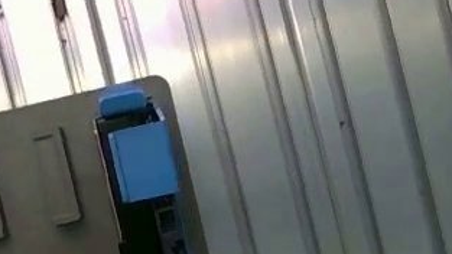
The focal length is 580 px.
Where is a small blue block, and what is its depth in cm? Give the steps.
Position in the image: (143, 156)
Endpoints: (136, 126), (152, 196)
Apparent size = sqrt((152 - 136)**2 + (196 - 126)**2) = 72 px
Actual size ~ 2.6 cm
Depth = focal length * actual size / apparent size = 580 * 2.6 / 72 = 20.9 cm
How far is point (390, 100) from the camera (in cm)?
36.8
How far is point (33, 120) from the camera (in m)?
0.354
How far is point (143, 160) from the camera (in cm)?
20.5
